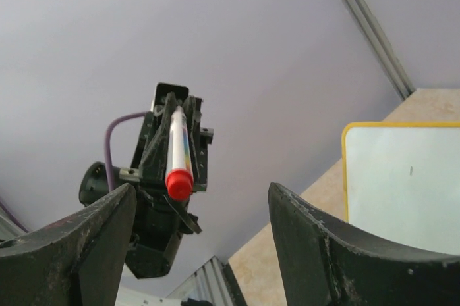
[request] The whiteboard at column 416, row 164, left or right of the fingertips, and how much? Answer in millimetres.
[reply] 235 mm to the right
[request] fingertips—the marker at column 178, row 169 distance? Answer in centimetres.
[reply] About 4.0 cm
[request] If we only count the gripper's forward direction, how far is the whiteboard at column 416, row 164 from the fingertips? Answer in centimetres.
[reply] About 11.0 cm
